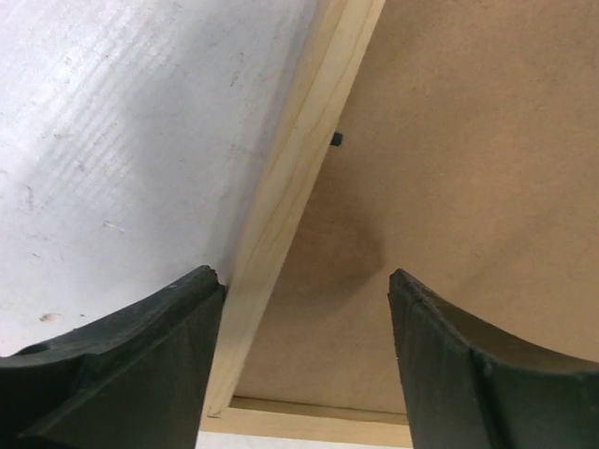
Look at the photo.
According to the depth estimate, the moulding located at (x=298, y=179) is 0.131 m from the camera.
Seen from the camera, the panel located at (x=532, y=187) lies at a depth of 0.157 m.
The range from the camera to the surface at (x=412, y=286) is 0.117 m.
